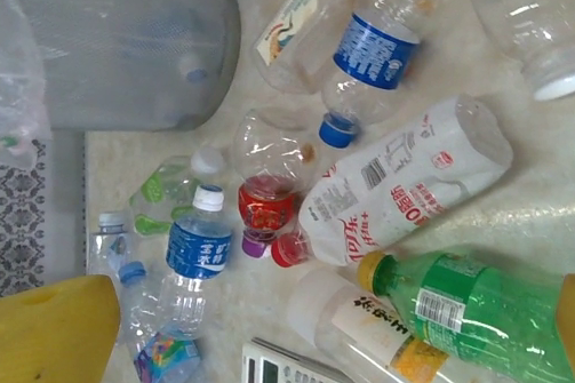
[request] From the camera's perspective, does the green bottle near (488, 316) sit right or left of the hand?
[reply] Right
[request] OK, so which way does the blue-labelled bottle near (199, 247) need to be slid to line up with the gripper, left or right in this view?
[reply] Right
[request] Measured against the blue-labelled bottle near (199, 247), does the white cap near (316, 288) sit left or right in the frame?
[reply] Right
